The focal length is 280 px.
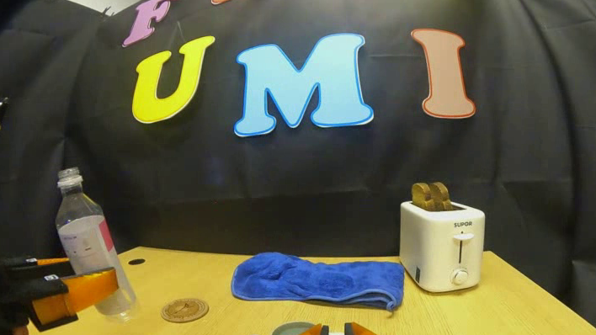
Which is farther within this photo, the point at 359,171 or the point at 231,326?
the point at 359,171

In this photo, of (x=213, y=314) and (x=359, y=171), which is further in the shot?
(x=359, y=171)

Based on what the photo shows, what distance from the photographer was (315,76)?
0.67 m

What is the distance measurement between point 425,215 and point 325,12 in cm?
70.2

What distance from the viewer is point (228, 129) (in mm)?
717

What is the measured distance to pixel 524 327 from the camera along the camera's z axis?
20.1cm

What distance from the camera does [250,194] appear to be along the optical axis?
0.70m

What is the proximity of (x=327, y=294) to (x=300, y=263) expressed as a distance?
136 mm

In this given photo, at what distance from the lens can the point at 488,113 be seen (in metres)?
0.57

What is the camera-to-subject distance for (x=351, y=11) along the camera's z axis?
0.67m

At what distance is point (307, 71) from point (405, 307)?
0.66 metres

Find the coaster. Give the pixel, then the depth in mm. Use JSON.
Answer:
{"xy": [184, 310], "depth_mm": 387}

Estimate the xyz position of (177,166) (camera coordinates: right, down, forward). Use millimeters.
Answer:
(-362, -17, 748)

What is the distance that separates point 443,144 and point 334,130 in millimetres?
276

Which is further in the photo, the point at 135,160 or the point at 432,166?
the point at 135,160

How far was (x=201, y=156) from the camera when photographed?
733 mm

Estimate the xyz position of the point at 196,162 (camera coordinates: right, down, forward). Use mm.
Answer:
(-292, -27, 736)

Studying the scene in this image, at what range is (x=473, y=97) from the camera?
22.98 inches
